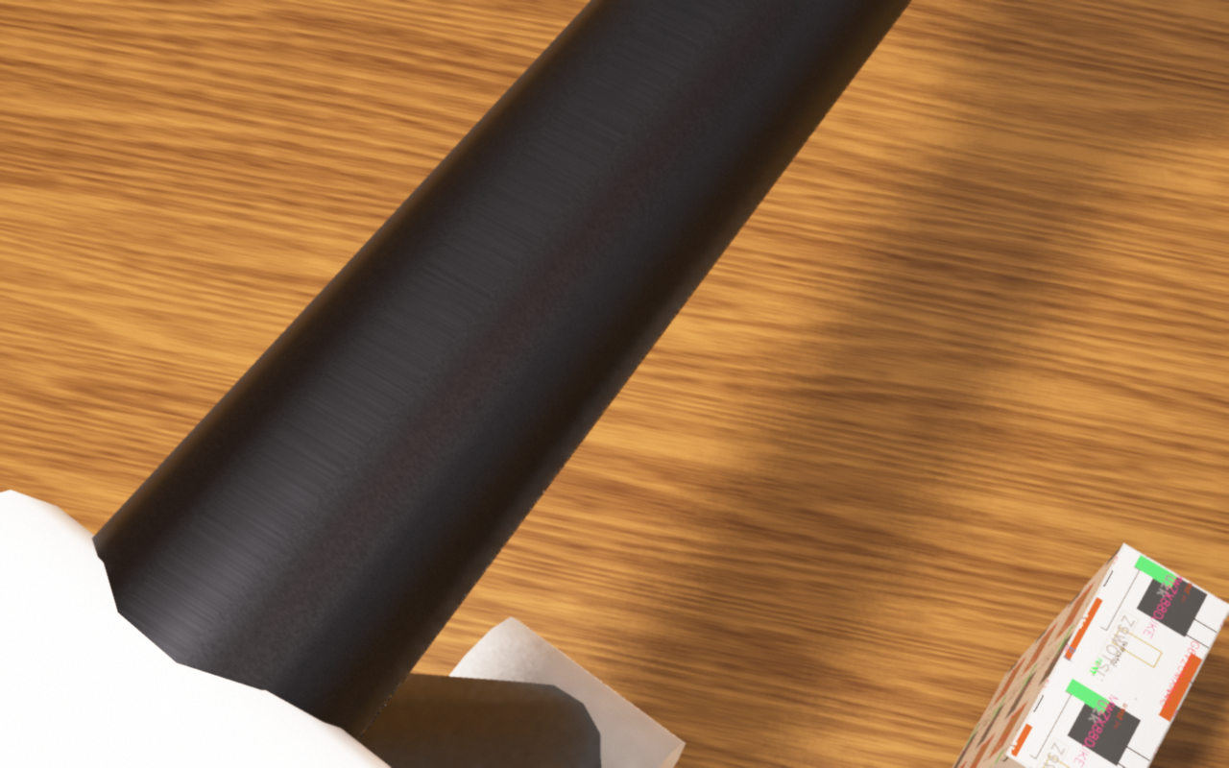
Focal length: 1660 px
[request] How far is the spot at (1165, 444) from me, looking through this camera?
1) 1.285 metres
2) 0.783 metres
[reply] 2
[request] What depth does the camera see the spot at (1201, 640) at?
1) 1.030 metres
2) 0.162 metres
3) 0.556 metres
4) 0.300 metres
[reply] 3
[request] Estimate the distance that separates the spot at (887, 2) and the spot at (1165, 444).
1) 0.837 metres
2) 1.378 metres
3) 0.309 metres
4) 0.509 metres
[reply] 4
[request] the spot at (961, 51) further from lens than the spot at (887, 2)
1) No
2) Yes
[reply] 2
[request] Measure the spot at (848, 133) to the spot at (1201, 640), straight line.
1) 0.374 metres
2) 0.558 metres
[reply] 1
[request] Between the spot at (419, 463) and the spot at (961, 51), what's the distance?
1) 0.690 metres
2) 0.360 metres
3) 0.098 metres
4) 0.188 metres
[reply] 1
